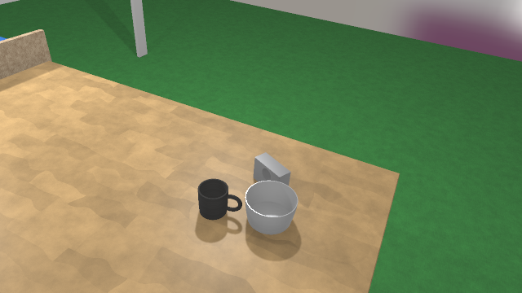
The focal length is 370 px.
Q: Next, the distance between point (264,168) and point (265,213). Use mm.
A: around 122 mm
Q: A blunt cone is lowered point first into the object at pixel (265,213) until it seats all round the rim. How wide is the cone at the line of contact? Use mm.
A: around 121 mm
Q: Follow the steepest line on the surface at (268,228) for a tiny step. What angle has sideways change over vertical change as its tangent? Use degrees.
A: around 9°
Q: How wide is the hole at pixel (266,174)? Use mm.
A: around 36 mm
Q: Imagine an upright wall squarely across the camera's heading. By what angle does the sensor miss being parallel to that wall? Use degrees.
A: around 35°
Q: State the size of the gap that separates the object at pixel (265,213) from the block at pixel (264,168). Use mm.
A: around 12 mm
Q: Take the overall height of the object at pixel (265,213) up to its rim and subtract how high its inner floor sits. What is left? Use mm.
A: around 63 mm
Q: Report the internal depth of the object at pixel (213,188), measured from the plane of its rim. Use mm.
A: around 67 mm
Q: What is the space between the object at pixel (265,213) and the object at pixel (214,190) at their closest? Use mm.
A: around 8 mm
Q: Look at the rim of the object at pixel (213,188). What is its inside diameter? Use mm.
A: around 65 mm
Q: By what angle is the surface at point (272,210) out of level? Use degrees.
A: around 0°
